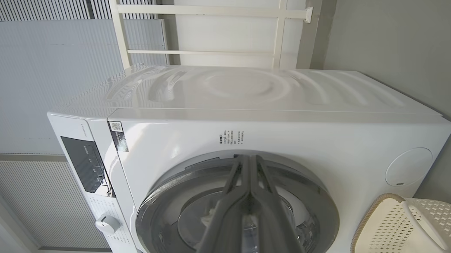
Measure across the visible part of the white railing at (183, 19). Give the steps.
Actual size ≈ 91.3 cm
Opposite edges: (112, 19), (310, 19)
Apparent size = 310 - 112 = 198 px
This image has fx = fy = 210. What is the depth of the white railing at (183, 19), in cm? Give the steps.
Distance = focal length × actual size / apparent size = 210 × 91.3 / 198 = 96.8 cm
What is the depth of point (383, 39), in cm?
63.5
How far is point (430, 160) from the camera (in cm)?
42.7
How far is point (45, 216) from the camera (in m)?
1.611
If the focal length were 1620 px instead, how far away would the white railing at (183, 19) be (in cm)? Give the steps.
Distance = focal length × actual size / apparent size = 1620 × 91.3 / 198 = 747.0 cm
